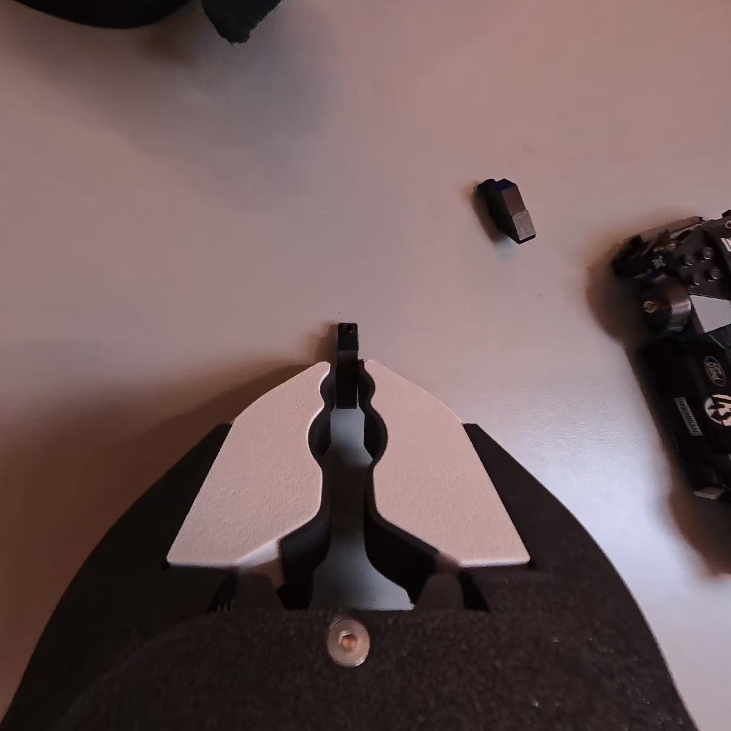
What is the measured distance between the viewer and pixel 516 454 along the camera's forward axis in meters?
0.154

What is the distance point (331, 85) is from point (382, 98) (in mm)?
24

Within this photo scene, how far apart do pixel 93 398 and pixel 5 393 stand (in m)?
0.031

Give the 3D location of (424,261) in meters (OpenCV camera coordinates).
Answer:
(0.025, -0.045, 0.162)

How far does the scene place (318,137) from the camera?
6.46 inches

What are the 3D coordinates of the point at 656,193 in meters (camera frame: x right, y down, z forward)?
(0.138, -0.081, 0.185)

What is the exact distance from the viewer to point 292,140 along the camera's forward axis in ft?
0.531

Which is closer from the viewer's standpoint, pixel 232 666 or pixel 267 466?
pixel 232 666

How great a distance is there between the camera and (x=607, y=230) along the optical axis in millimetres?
178

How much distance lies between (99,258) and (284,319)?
0.076 meters

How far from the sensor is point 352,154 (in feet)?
0.542

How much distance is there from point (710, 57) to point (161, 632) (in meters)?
0.321

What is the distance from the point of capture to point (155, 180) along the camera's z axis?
0.491 feet

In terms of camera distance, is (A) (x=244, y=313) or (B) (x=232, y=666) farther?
(A) (x=244, y=313)

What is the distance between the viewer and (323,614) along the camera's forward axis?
0.050 metres

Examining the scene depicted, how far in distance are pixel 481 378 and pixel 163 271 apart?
0.138 m

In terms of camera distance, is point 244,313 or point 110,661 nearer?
point 110,661

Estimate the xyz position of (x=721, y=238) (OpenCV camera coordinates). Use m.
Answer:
(0.135, -0.048, 0.149)

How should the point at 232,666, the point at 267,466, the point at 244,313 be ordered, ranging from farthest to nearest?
the point at 244,313 > the point at 267,466 > the point at 232,666

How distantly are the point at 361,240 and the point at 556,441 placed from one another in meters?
0.120

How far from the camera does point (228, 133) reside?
0.518 feet

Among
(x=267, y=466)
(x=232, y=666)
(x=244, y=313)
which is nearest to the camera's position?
(x=232, y=666)

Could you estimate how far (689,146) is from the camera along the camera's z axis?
0.192 metres
